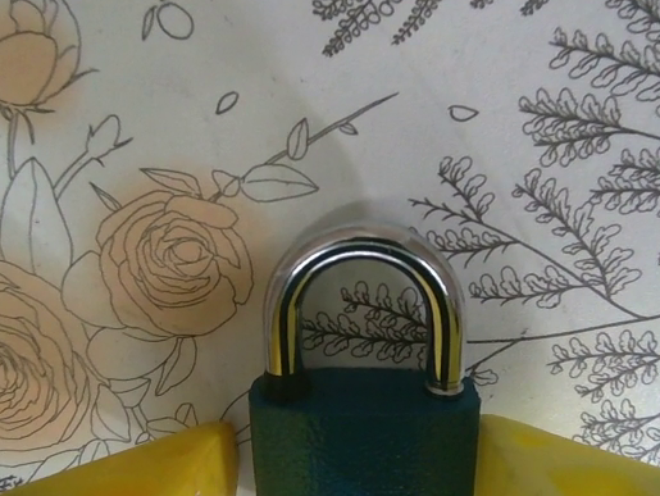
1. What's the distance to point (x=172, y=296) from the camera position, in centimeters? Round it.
9cm.
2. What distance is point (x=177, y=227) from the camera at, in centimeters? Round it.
8cm.
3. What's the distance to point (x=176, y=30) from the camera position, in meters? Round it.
0.08m.
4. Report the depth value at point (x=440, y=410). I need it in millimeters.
78mm.
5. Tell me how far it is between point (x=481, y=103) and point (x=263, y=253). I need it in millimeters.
42mm.
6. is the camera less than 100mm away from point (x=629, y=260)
Yes.
